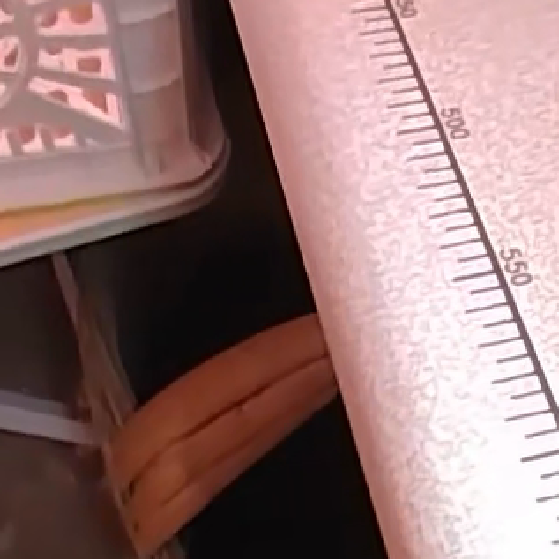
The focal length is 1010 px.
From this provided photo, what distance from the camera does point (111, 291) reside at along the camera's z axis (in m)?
0.977

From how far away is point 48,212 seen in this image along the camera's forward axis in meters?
0.557

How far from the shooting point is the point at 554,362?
23.5cm

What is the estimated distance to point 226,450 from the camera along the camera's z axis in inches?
24.93

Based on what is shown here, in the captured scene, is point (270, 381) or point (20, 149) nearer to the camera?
point (20, 149)

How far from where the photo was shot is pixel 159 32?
0.494 metres

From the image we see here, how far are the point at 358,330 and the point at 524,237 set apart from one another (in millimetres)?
49

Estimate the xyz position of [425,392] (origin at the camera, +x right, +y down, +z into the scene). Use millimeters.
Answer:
(35, 27, 238)

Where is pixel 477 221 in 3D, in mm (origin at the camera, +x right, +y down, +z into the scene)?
(51, -15, 261)

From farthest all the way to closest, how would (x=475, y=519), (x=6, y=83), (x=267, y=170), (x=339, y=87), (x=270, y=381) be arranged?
(x=267, y=170) > (x=270, y=381) > (x=6, y=83) > (x=339, y=87) > (x=475, y=519)

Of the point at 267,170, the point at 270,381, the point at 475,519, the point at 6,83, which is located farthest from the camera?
the point at 267,170

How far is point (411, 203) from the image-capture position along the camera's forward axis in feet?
0.876

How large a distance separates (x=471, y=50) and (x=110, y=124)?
0.283m

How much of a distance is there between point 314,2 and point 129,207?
0.875ft

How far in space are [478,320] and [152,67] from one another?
12.33 inches

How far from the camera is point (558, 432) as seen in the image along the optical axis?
225 mm

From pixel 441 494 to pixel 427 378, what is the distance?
1.14 inches

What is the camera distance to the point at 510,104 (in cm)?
28.3

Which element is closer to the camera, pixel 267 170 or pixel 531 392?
pixel 531 392

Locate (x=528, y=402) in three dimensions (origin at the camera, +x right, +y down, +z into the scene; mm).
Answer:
(57, 29, 230)

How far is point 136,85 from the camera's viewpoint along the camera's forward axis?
52.1 centimetres

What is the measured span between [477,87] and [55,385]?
857 millimetres

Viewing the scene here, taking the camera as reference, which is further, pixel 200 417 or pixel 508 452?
pixel 200 417
